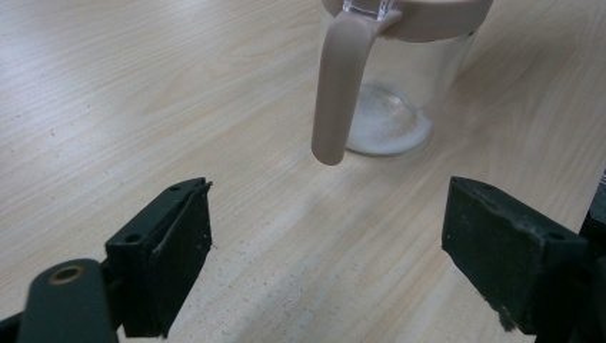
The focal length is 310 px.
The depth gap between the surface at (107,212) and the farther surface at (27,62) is 7.9 cm.
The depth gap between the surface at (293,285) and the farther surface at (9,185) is 2.7 cm.
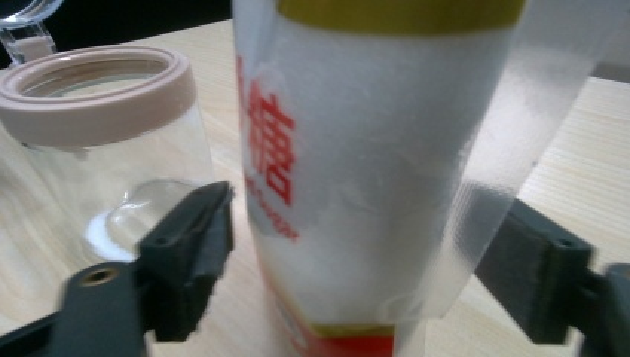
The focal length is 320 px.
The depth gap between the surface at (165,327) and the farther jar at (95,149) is 6.2 cm.
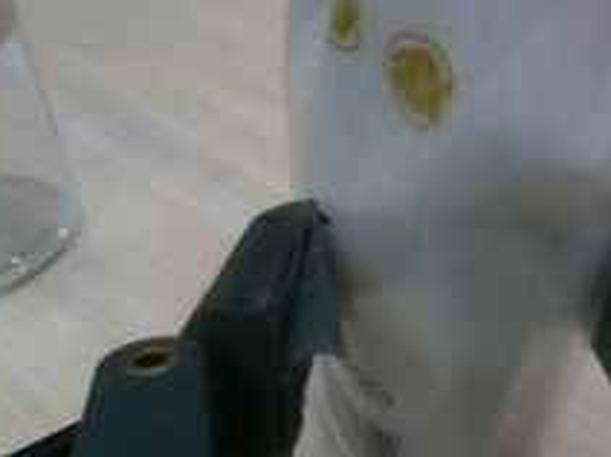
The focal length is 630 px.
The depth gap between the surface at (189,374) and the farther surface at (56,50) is 27.9 cm.
